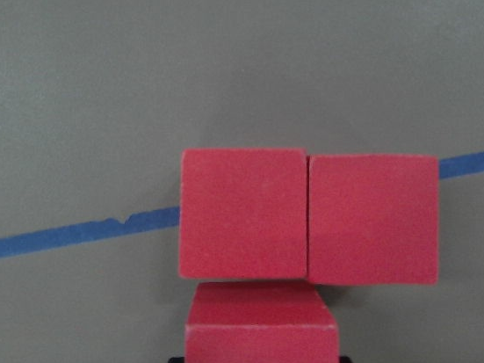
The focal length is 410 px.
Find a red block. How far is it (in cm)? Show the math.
Location: (242, 323)
Edges: (187, 323), (335, 323)
Apparent span = 335 - 187 = 148 px
Real span ≈ 5.1 cm
Depth = focal length × real span / apparent span = 410 × 5.1 / 148 = 14.1 cm
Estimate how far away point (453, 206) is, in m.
0.21
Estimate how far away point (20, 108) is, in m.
0.21
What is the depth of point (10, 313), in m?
0.20
